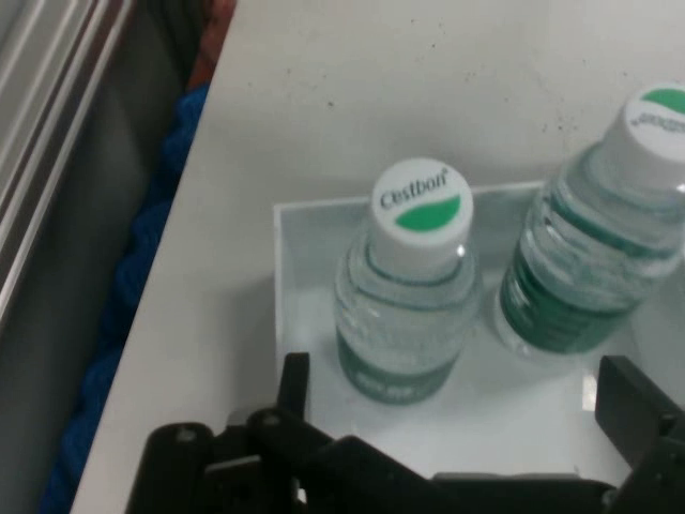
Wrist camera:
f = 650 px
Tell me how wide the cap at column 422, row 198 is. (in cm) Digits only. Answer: 3.6
